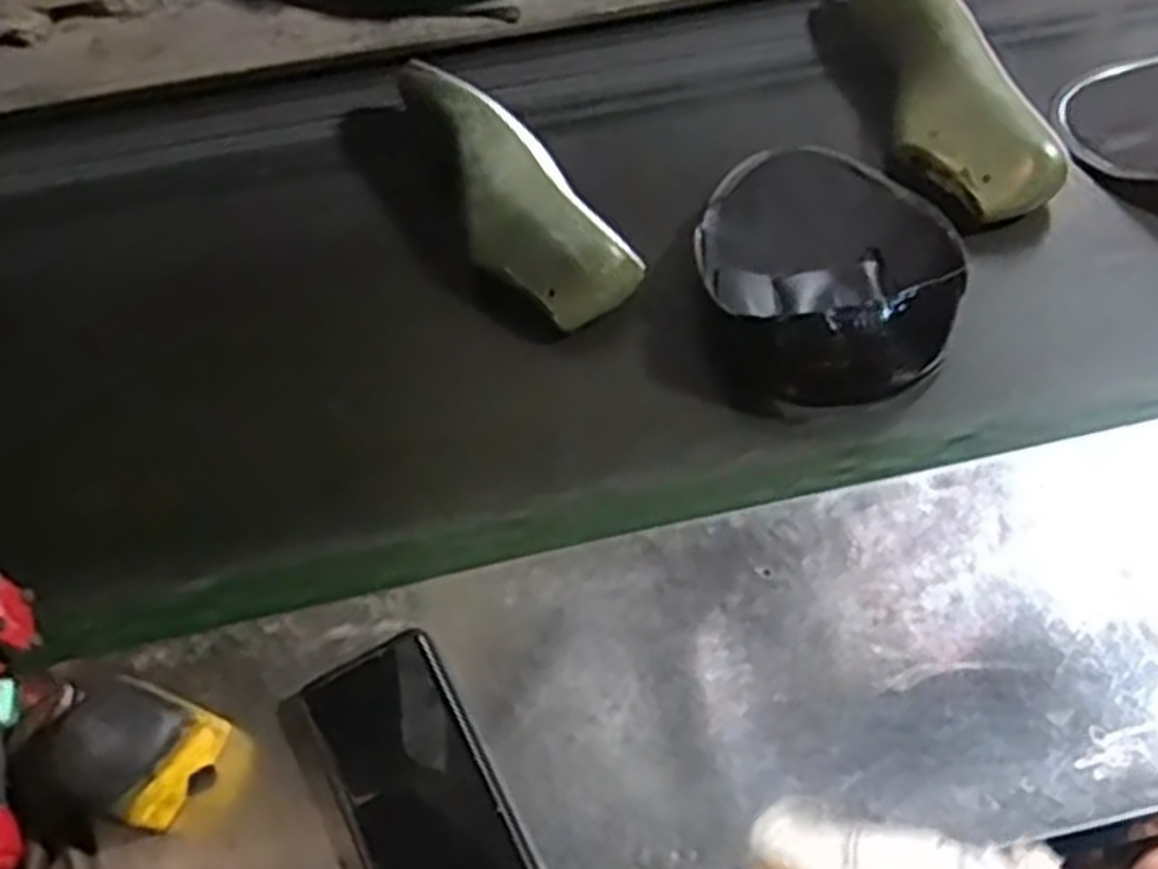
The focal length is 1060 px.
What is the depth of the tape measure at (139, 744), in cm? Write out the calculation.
Opposite edges: (60, 690), (215, 768)
Real size ≈ 9.3 cm
Apparent size = √((215 − 60)² + (768 − 690)²) = 174 px
Distance from the camera = focal length × real size / apparent size = 1060 × 9.3 / 174 = 56.7 cm
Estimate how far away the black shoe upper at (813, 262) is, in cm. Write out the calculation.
Opposite edges: (696, 270), (967, 270)
Real size ≈ 19.8 cm
Apparent size = 967 − 696 = 271 px
Distance from the camera = focal length × real size / apparent size = 1060 × 19.8 / 271 = 77.4 cm
